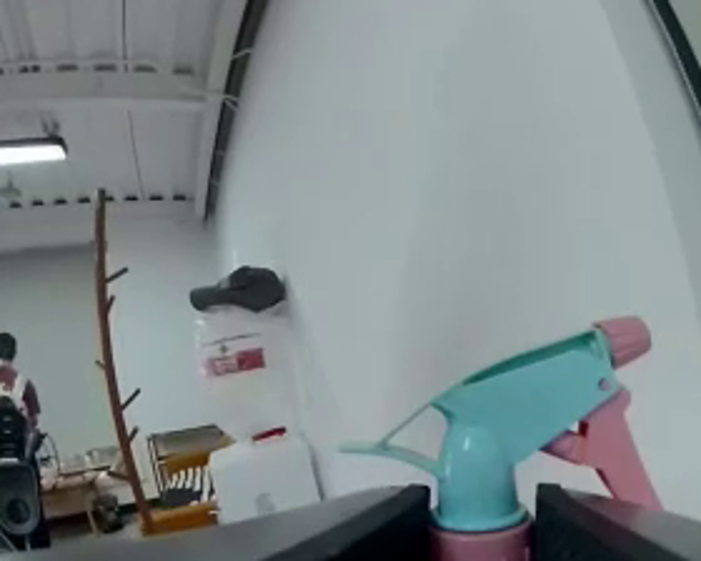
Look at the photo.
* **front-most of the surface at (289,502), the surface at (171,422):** the surface at (289,502)
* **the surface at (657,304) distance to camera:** 0.205 m
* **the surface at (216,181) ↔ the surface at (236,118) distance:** 1.185 m
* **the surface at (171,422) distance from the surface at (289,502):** 3.108 m
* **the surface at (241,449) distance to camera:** 1.088 m
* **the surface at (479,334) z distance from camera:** 0.397 m
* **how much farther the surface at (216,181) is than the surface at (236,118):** 1.085 m
